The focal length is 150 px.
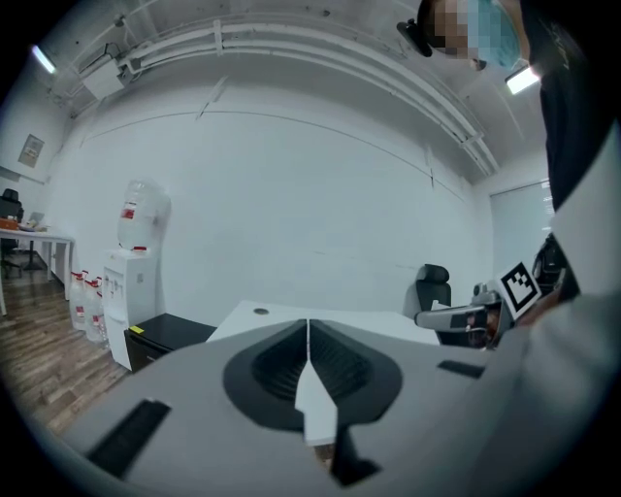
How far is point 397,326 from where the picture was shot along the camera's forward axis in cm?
57.0

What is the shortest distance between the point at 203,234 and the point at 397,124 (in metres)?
2.298

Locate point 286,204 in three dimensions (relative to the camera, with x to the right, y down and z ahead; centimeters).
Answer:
(-15.5, -30.3, 97.2)

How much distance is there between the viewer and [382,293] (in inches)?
42.63

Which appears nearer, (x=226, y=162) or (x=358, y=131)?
(x=226, y=162)

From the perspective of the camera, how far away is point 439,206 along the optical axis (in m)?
1.322

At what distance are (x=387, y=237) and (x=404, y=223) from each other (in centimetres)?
24.9

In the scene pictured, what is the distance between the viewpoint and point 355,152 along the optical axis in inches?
44.04

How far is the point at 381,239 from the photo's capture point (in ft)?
3.642

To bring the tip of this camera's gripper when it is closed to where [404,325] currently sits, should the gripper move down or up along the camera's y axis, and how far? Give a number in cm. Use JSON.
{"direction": "down", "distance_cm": 31.8}

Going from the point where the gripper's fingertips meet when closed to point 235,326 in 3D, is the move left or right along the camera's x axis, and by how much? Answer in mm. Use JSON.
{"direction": "left", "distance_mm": 242}

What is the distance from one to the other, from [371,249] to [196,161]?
1.498m

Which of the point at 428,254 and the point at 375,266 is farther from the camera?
the point at 428,254

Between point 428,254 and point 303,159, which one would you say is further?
point 428,254

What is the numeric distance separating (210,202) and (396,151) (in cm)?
176.8

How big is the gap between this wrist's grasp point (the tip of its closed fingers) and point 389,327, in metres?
0.646

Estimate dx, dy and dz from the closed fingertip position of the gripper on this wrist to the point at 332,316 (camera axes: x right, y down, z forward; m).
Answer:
(0.098, 0.264, 0.527)

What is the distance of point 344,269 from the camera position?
1027 millimetres

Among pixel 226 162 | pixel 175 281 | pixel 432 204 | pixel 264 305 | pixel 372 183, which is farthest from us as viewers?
pixel 432 204

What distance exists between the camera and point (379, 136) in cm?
120.3

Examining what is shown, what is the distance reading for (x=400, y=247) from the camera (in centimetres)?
114.7

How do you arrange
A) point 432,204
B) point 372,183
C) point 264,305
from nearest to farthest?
point 264,305 → point 372,183 → point 432,204

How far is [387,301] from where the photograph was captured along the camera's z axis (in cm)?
109.1

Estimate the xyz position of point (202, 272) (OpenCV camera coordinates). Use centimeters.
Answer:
(-69.8, 15.5, 82.5)

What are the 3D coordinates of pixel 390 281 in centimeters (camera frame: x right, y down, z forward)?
(67.1, 27.8, 110.5)

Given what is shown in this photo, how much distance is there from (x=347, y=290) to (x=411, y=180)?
129.7 cm

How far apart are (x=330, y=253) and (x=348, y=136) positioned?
3.558ft
